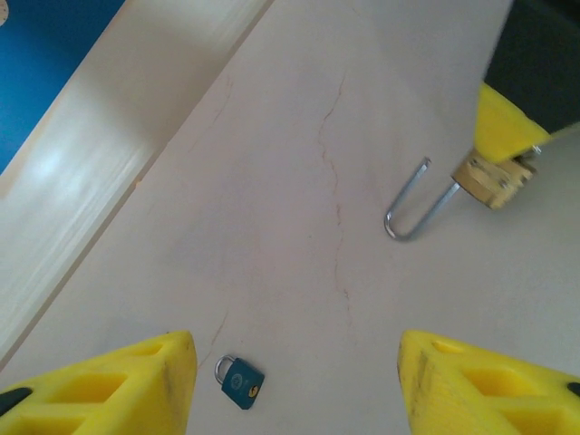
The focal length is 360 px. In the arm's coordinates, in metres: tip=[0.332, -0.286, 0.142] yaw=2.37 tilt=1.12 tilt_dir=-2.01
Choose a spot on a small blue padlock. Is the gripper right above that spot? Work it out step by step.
Small blue padlock: pixel (241, 381)
Where the gripper would land: (434, 392)
Gap right in the picture ≈ -0.123 m
Gap up in the picture ≈ 0.014 m
Picture right, in the arm's axes = (cos(yaw), sin(yaw)) = (cos(2.37), sin(2.37)) = (-0.717, 0.697)
Picture up, in the arm's axes = (-sin(yaw), cos(yaw)) = (-0.697, -0.717)
Move = gap right × picture right + gap up × picture up = -0.123 × (-0.717, 0.697) + 0.014 × (-0.697, -0.717) = (0.078, -0.096) m
New position = tip + move = (0.332, -0.286) + (0.078, -0.096) = (0.410, -0.382) m
Length of the move = √(0.078² + (-0.096)²) = 0.124 m
Lined up (within 0.02 m)? 0.124 ≥ 0.02, so no
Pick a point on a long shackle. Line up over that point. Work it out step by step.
Long shackle: pixel (412, 204)
Where the gripper would land: (434, 392)
Gap right in the picture ≈ 0.010 m (as if seen from straight overhead; perspective puts the point's pixel left of the landing spot)
Gap up in the picture ≈ 0.110 m
Picture right, in the arm's axes = (cos(yaw), sin(yaw)) = (cos(2.37), sin(2.37)) = (-0.717, 0.697)
Picture up, in the arm's axes = (-sin(yaw), cos(yaw)) = (-0.697, -0.717)
Move = gap right × picture right + gap up × picture up = 0.010 × (-0.717, 0.697) + 0.110 × (-0.697, -0.717) = (-0.084, -0.072) m
New position = tip + move = (0.332, -0.286) + (-0.084, -0.072) = (0.248, -0.358) m
Length of the move = √((-0.084)² + (-0.072)²) = 0.111 m
Already lined up (within 0.02 m)? 0.111 ≥ 0.02, so no
